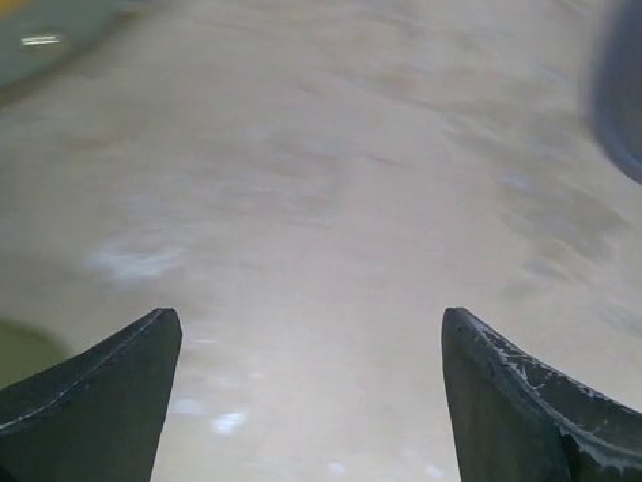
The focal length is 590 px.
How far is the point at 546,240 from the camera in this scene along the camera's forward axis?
46.4 cm

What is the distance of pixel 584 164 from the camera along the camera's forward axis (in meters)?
0.476

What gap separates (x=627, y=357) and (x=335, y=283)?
23.2 cm

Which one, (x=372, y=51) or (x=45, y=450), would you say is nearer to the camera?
(x=45, y=450)

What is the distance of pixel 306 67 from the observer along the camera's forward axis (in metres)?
0.507

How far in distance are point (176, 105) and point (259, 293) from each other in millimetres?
179

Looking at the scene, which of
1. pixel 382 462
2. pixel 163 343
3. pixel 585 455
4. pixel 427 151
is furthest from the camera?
pixel 427 151

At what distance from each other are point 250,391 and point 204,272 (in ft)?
0.327

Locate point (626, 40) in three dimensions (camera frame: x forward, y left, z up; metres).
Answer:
(0.450, -0.243, 0.160)

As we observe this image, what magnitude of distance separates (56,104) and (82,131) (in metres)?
0.036

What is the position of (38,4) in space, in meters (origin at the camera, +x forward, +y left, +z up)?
(0.430, 0.207, 0.174)

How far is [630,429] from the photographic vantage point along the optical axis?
7.4 centimetres

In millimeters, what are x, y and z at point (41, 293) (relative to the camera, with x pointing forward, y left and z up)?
(477, 223, -42)

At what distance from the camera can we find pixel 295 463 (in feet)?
1.441

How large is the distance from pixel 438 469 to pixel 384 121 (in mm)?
277

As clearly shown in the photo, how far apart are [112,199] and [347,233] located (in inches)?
7.76

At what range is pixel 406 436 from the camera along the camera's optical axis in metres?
0.439

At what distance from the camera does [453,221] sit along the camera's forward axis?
0.471m

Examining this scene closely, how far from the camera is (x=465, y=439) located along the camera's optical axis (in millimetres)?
123

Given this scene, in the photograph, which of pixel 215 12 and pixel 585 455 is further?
pixel 215 12

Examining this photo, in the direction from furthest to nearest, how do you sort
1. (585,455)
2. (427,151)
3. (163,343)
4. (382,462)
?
(427,151) > (382,462) > (163,343) > (585,455)

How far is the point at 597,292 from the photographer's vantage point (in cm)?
45.3
